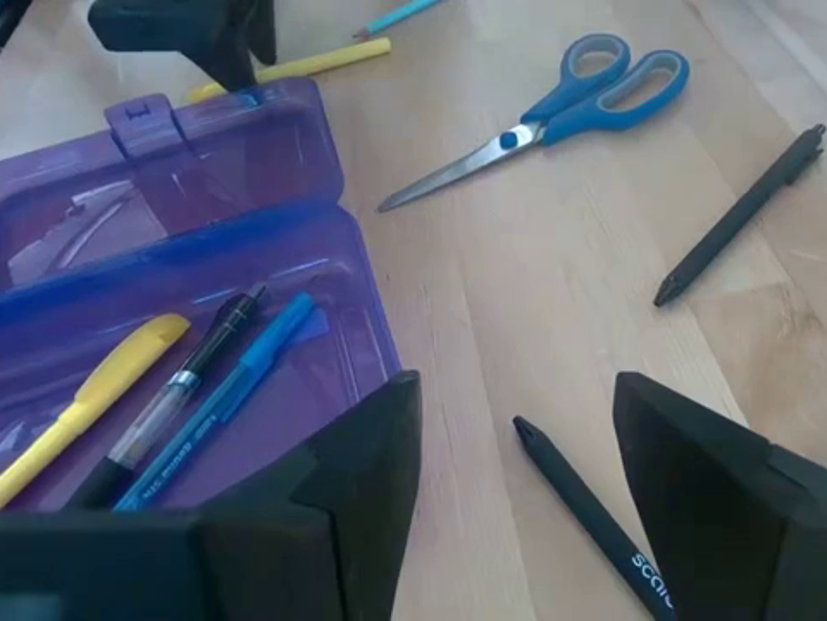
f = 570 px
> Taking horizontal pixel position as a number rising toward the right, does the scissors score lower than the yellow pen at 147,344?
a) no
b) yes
a) no
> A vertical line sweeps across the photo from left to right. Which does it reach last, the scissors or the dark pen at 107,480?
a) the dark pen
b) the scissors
b) the scissors
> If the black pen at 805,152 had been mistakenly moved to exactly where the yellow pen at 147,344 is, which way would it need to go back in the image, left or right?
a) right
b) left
a) right
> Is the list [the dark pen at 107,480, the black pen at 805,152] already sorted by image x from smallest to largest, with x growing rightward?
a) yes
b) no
a) yes
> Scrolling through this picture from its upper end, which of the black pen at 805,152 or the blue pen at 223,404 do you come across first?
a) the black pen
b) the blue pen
a) the black pen
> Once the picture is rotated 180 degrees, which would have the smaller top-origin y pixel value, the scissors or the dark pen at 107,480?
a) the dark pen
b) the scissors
a) the dark pen
